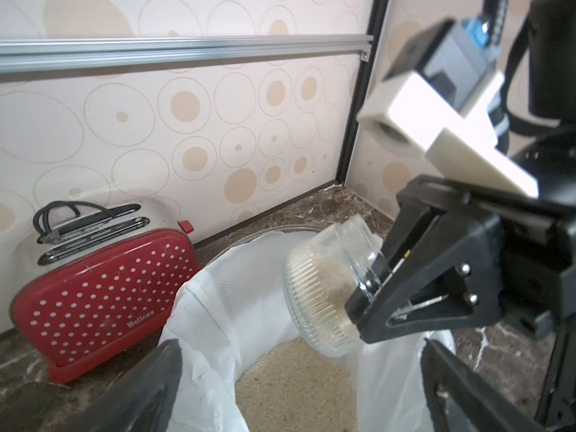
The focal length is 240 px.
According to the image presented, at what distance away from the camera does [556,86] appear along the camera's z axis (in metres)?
0.12

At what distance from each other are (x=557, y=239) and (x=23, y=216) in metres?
0.66

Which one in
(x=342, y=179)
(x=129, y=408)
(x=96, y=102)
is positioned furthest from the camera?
(x=342, y=179)

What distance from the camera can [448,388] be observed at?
7.5 centimetres

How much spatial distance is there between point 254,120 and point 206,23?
208mm

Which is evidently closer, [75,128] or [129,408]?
[129,408]

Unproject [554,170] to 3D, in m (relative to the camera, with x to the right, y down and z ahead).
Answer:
(0.144, -0.023, 0.122)

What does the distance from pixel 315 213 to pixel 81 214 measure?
0.57 m

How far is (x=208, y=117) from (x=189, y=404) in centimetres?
50.8

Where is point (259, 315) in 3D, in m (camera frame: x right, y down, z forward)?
(-0.043, 0.145, 0.377)

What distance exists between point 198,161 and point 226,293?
382 millimetres

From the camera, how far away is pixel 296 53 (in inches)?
21.97

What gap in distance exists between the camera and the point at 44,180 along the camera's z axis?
1.408ft

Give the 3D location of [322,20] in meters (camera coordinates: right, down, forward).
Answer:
(0.086, -0.448, 0.585)

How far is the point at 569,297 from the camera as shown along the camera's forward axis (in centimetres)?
10.2

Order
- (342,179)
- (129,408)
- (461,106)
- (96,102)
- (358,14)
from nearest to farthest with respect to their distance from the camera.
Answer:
(129,408) → (461,106) → (96,102) → (358,14) → (342,179)

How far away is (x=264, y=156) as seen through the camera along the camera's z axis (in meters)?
0.70

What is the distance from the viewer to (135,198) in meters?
0.54

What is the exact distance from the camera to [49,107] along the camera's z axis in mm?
387

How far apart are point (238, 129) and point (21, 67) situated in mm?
354

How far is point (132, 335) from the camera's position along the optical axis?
0.46 metres

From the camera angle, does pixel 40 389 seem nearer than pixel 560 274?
No

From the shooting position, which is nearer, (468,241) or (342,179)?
(468,241)
